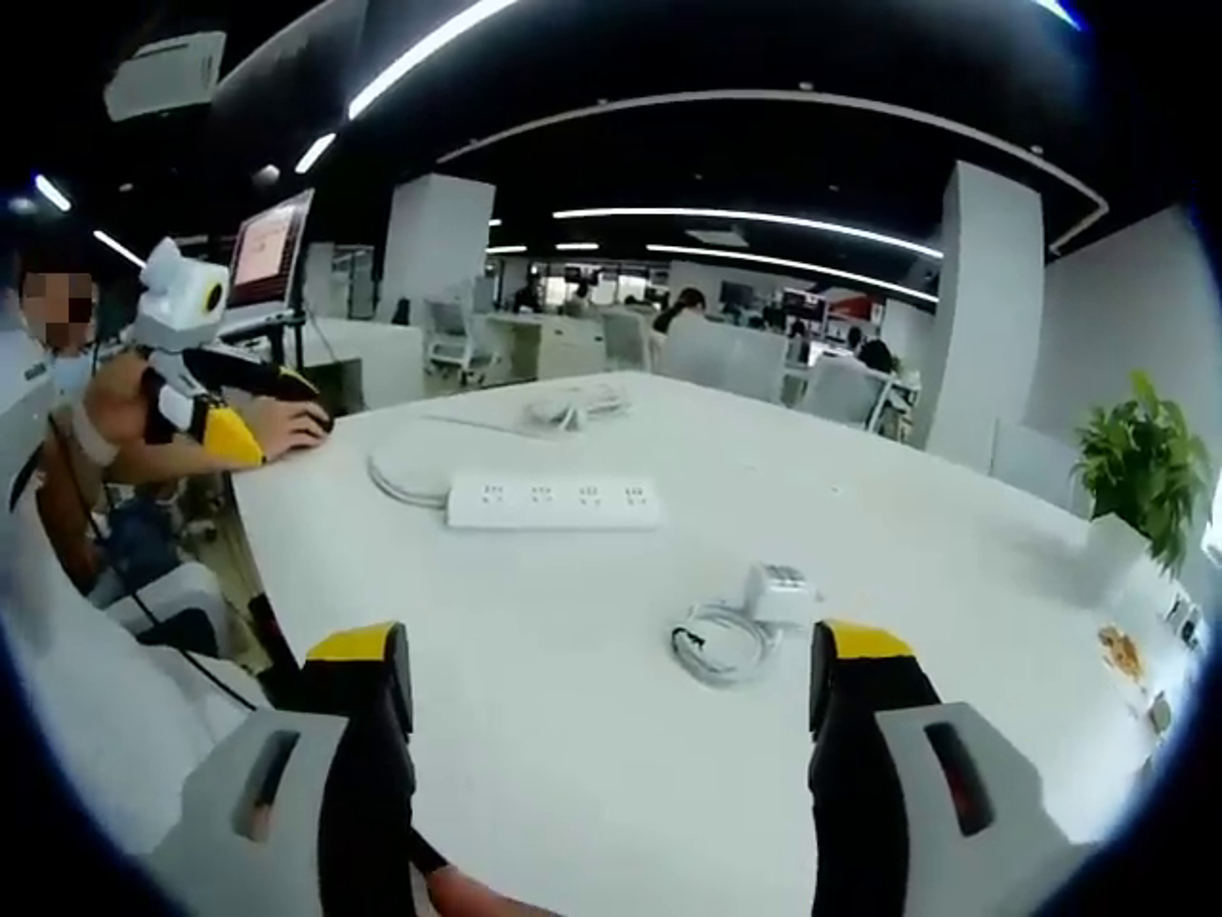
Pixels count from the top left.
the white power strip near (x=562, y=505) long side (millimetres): 199
